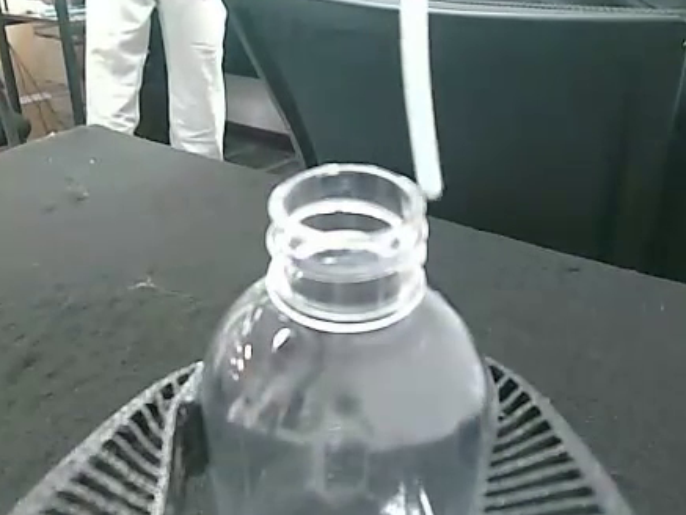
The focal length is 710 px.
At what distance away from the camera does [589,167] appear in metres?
0.748

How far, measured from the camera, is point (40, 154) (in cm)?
72.5

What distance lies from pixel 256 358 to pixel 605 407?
0.960ft

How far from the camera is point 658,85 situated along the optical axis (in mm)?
654

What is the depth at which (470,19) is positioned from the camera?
0.647m

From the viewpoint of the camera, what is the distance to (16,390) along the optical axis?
375 mm

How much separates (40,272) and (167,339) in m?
0.140

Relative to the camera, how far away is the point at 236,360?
113 millimetres

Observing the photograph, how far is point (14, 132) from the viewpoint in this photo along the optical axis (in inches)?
73.73

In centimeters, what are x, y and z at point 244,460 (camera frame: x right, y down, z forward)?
(-1.6, 3.3, 11.4)

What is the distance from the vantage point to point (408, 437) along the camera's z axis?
0.108m

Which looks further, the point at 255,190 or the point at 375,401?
the point at 255,190

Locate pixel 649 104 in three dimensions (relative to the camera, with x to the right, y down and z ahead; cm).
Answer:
(28.1, -14.1, 67.3)

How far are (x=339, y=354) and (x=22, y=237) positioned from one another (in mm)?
508

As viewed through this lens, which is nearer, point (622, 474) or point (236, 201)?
point (622, 474)

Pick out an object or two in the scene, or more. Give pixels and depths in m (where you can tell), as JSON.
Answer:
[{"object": "clear bottle", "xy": [347, 391]}, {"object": "dark chair", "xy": [504, 124], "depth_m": 0.736}]

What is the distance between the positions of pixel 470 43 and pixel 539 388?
1.301 ft
